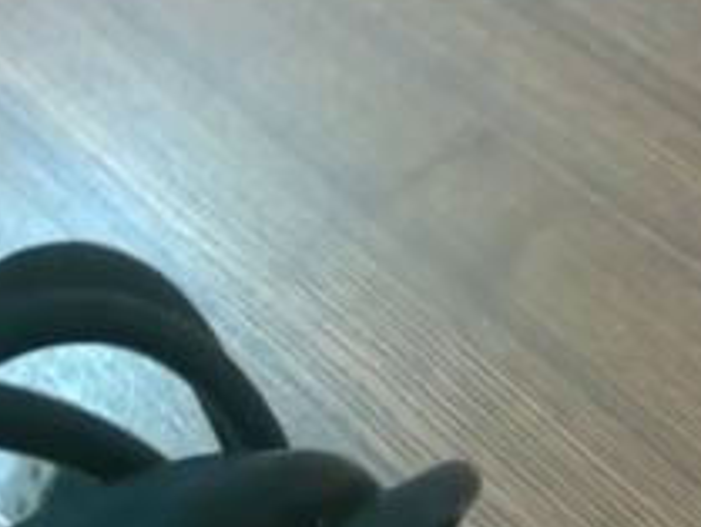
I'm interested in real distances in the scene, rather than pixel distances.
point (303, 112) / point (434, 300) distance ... 78 millimeters
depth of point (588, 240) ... 319 millimeters
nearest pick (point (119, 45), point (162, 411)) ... point (162, 411)
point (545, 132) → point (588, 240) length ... 42 millimeters
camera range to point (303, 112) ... 344 millimeters
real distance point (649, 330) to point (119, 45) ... 188 millimeters
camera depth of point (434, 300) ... 306 millimeters
